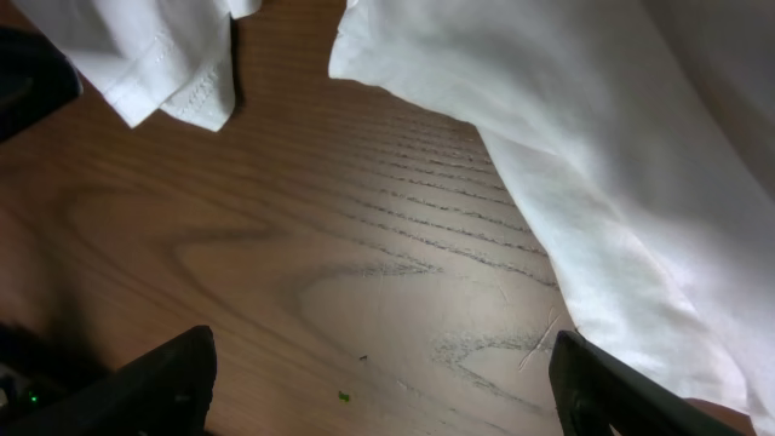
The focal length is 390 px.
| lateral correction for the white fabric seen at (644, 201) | right |
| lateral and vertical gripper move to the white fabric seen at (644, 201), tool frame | 79 mm to the right; 26 mm up |
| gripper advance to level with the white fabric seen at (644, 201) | 38 mm |
